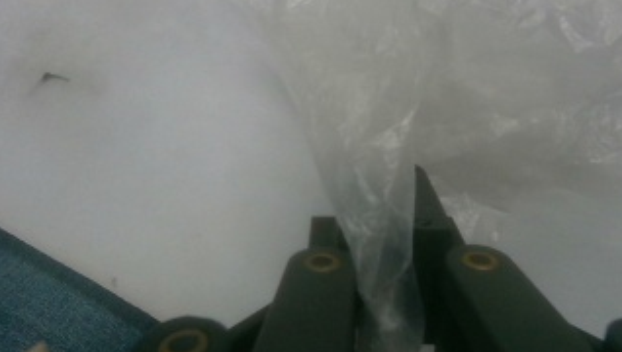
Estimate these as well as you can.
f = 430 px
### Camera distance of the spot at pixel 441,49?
4.9 in.

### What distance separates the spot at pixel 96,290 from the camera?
4.9 in.

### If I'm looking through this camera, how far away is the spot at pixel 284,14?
5.5 in.

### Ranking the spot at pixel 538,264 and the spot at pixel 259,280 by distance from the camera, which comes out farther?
The spot at pixel 259,280.

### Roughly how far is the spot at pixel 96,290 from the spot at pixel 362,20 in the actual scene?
4.5 in.

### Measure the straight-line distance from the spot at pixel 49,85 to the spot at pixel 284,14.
3.2 in.

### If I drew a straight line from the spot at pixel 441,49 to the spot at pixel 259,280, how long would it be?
3.4 in.

